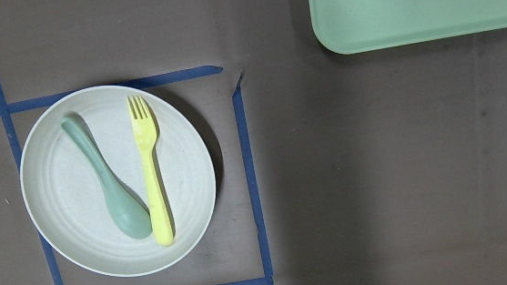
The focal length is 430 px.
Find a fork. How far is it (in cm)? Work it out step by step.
Position in the image: (145, 128)
Opposite edges: (138, 95), (167, 244)
Span in pixels = √((167 - 138)² + (244 - 95)²) = 152 px
True span ≈ 16.2 cm
Distance = focal length × true span / span in pixels = 430 × 16.2 / 152 = 45.8 cm
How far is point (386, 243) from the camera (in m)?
0.48
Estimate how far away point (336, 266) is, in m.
0.48
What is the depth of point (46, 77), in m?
0.43
